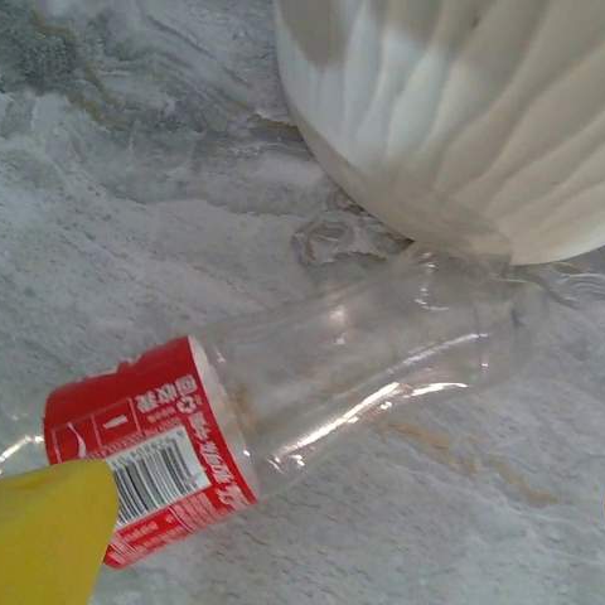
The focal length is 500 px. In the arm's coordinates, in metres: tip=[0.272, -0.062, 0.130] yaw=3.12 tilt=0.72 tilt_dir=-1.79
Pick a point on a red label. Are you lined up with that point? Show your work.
Red label: pixel (169, 435)
Going straight down, the gripper lands at: (314, 458)
Offset right in the image ≈ -0.045 m
Offset up in the image ≈ 0.010 m
Image right, in the arm's axes = (cos(yaw), sin(yaw)) = (cos(3.12), sin(3.12)) = (-1.000, 0.022)
Image up, in the arm's axes = (-sin(yaw), cos(yaw)) = (-0.022, -1.000)
Move = offset right * image right + offset up * image up = -0.045 * (-1.000, 0.022) + 0.010 * (-0.022, -1.000) = (0.045, -0.011) m
Goal = tip + move = (0.272, -0.062) + (0.045, -0.011) = (0.317, -0.073) m
Distance to move = sqrt(0.045^2 + (-0.011)^2) = 0.046 m
Lined up (within 0.02 m)? 0.046 >= 0.02, so no
